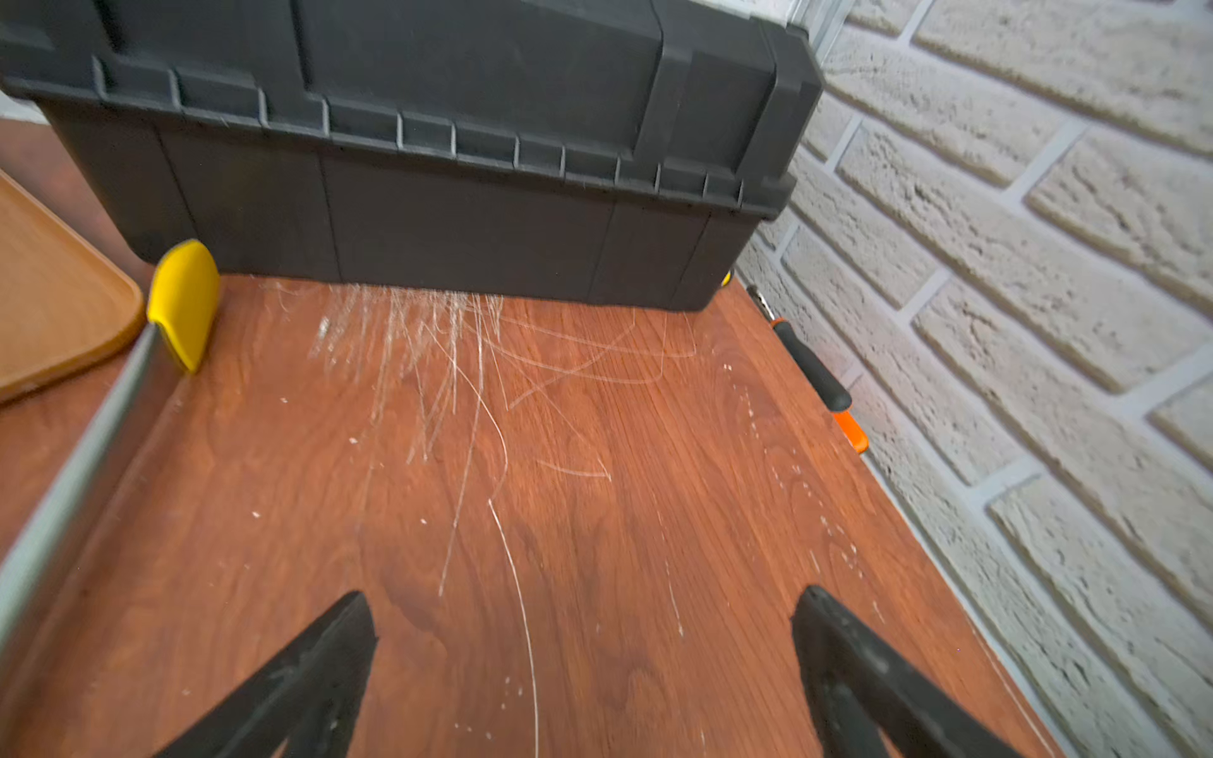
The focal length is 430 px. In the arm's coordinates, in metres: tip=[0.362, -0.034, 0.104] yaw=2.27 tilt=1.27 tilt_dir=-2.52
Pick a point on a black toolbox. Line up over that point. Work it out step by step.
Black toolbox: at (537, 148)
Spot straight below the gripper: (530, 703)
Error right in the picture ~ -0.033 m
Error up in the picture ~ 0.211 m
Picture right, in the arm's axes = (cos(yaw), sin(yaw)) = (cos(2.27), sin(2.27)) = (-0.644, 0.765)
Picture up, in the arm's axes = (-sin(yaw), cos(yaw)) = (-0.765, -0.644)
Move = error right * picture right + error up * picture up = -0.033 * (-0.644, 0.765) + 0.211 * (-0.765, -0.644) = (-0.140, -0.161) m
New position = tip + move = (0.362, -0.034) + (-0.140, -0.161) = (0.222, -0.195) m
Length of the move = sqrt((-0.140)**2 + (-0.161)**2) = 0.213 m
Lined up before the move (within 0.02 m)? 0.213 >= 0.02, so no
